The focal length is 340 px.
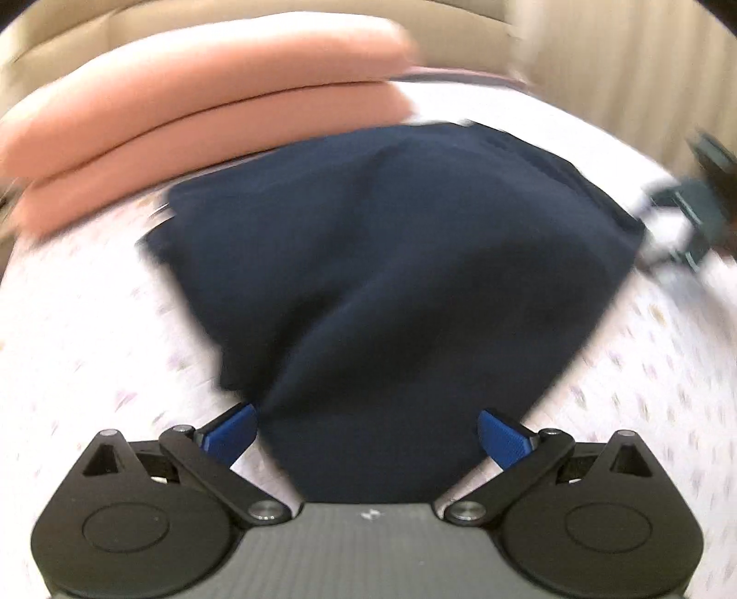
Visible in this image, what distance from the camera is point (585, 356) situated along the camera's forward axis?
19.8cm

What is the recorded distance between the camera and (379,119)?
1.585ft

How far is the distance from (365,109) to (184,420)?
502mm

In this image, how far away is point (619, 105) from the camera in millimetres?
1123

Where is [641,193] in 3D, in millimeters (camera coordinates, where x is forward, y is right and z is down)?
(461, 516, -247)

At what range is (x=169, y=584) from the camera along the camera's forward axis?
1.36 inches

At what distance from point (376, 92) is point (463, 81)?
93.6 centimetres

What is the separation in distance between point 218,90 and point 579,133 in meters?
0.94

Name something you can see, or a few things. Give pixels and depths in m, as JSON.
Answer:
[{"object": "folded pink blanket", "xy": [209, 115], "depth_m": 0.340}]

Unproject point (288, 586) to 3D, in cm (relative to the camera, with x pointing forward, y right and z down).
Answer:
(4.0, -1.2, 4.0)

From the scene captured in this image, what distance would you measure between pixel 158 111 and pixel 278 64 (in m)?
0.17

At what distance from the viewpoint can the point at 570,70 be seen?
124.1 cm

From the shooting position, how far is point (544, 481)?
69 millimetres

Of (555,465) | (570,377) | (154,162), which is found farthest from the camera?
(154,162)

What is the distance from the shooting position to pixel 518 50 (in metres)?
1.12

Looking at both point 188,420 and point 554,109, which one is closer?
point 188,420

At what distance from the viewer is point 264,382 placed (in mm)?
153

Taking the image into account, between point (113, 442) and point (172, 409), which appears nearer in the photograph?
point (113, 442)
